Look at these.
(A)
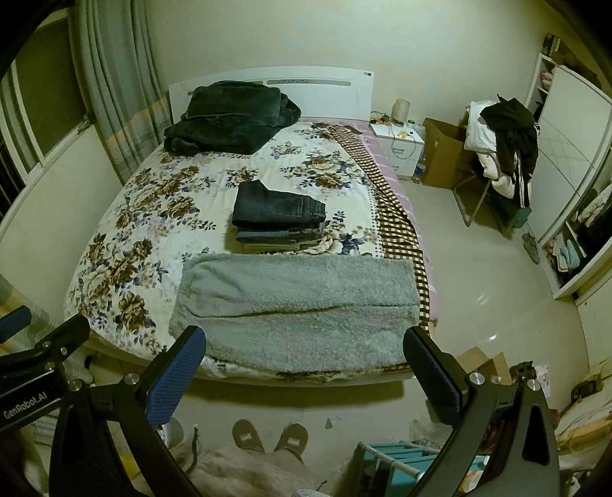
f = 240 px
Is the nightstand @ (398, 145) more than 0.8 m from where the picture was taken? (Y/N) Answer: Y
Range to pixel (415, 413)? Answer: 0.91 m
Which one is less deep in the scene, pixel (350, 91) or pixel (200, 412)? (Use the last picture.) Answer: Pixel (200, 412)
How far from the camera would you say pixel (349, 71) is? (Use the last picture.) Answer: 1.39 m
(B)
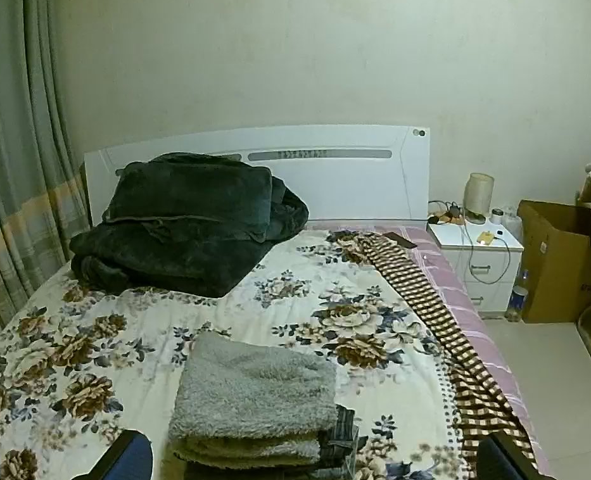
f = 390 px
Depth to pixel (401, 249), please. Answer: 1.54 m
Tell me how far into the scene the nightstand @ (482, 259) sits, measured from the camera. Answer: 1.66 m
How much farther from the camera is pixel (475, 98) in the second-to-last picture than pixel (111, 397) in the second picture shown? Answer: 0.53 m
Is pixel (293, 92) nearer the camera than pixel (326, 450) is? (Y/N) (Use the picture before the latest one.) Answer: N
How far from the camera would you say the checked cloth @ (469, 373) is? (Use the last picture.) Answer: 0.86 m
